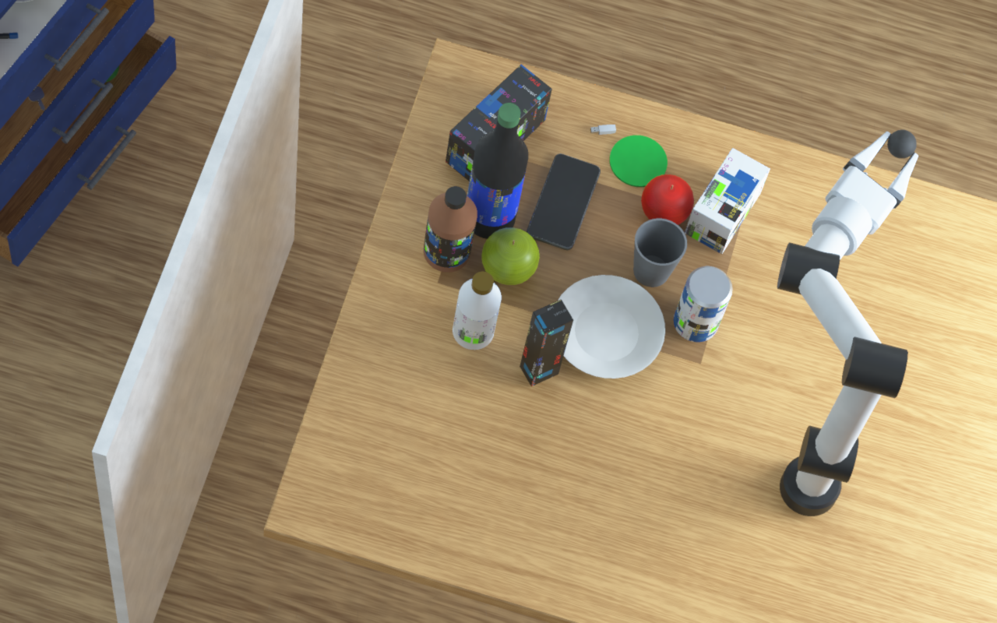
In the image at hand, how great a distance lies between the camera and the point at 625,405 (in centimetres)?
346.3

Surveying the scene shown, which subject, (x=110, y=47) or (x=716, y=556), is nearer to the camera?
(x=716, y=556)

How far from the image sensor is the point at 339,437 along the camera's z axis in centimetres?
340.1

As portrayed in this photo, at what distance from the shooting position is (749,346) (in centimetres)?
352.2

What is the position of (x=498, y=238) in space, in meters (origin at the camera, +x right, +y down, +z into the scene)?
(-0.001, -0.104, 3.479)

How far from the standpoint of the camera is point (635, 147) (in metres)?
3.64

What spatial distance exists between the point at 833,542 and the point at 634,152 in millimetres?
665

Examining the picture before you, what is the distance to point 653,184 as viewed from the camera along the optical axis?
3552mm

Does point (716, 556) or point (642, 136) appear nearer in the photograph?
point (716, 556)

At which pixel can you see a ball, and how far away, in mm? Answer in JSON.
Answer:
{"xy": [902, 144], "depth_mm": 3330}

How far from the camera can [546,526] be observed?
3.37 meters

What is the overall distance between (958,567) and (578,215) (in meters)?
0.75

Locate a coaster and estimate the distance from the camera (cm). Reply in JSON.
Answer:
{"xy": [637, 160], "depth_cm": 363.4}

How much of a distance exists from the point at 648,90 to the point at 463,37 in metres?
0.37

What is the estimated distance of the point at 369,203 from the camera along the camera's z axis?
176.98 inches

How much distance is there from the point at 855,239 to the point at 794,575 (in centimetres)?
49.0

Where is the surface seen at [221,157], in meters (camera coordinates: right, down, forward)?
(-0.391, -0.217, 3.437)

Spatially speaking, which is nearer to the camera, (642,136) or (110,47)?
(642,136)

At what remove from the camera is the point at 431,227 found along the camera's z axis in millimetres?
3437
